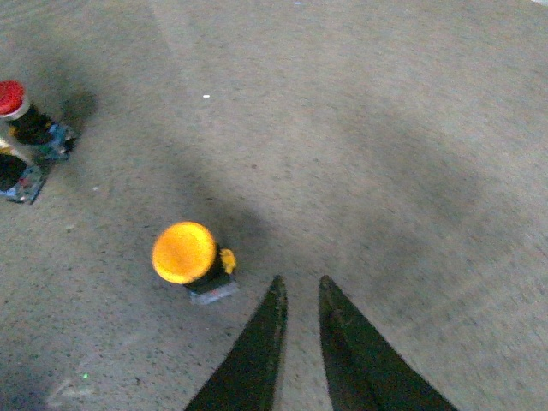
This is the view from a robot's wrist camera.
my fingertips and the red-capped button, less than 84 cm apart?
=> Yes.
